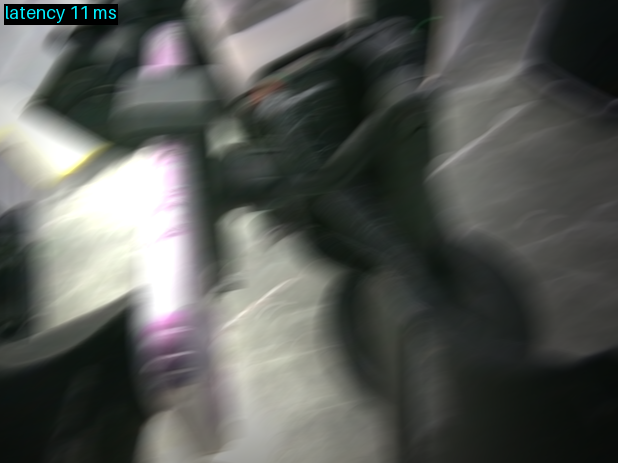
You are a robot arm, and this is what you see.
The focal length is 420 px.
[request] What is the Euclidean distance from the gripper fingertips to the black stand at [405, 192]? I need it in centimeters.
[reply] 5.8 cm
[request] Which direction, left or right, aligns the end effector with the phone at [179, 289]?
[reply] left
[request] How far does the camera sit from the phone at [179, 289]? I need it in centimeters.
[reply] 8.4 cm
